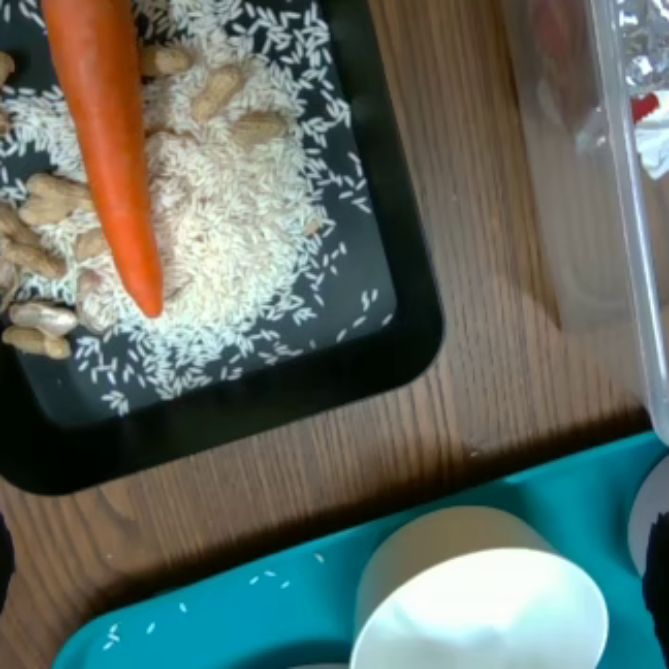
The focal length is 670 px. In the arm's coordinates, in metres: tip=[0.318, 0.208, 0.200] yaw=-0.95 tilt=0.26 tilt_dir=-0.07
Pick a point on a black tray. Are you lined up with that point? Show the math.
Black tray: at (60, 444)
Where the gripper would land: (252, 261)
Gap right in the image ≈ -0.084 m
Gap up in the image ≈ -0.079 m
Image right, in the arm's axes = (cos(yaw), sin(yaw)) = (cos(-0.95), sin(-0.95)) = (0.582, -0.813)
Image up, in the arm's axes = (-sin(yaw), cos(yaw)) = (0.813, 0.582)
Move = gap right × image right + gap up × image up = -0.084 × (0.582, -0.813) + (-0.079) × (0.813, 0.582) = (-0.113, 0.022) m
New position = tip + move = (0.318, 0.208) + (-0.113, 0.022) = (0.205, 0.230) m
Length of the move = √((-0.113)² + 0.022²) = 0.115 m
Lined up (within 0.02 m)? 0.115 ≥ 0.02, so no
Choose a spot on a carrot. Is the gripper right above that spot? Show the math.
Carrot: at (87, 5)
Where the gripper would land: (252, 261)
Gap right in the image ≈ -0.056 m
Gap up in the image ≈ 0.095 m
Image right, in the arm's axes = (cos(yaw), sin(yaw)) = (cos(-0.95), sin(-0.95)) = (0.582, -0.813)
Image up, in the arm's axes = (-sin(yaw), cos(yaw)) = (0.813, 0.582)
Move = gap right × image right + gap up × image up = -0.056 × (0.582, -0.813) + 0.095 × (0.813, 0.582) = (0.045, 0.101) m
New position = tip + move = (0.318, 0.208) + (0.045, 0.101) = (0.363, 0.309) m
Length of the move = √(0.045² + 0.101²) = 0.111 m
Lined up (within 0.02 m)? 0.111 ≥ 0.02, so no
